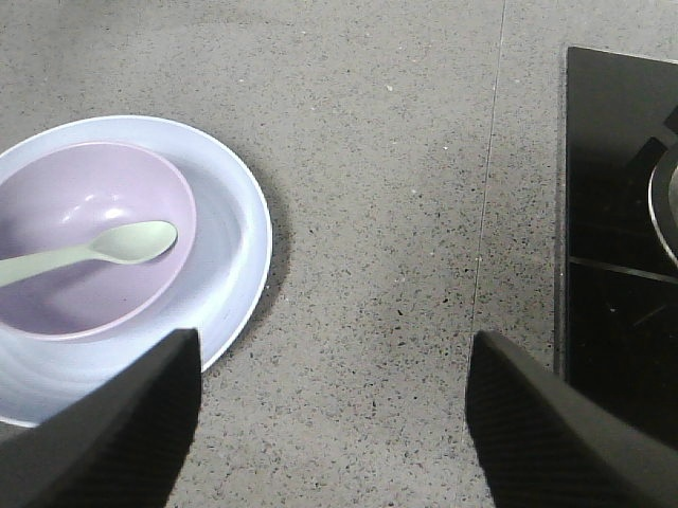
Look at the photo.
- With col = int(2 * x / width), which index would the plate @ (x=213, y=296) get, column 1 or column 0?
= column 0
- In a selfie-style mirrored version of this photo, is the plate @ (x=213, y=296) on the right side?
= yes
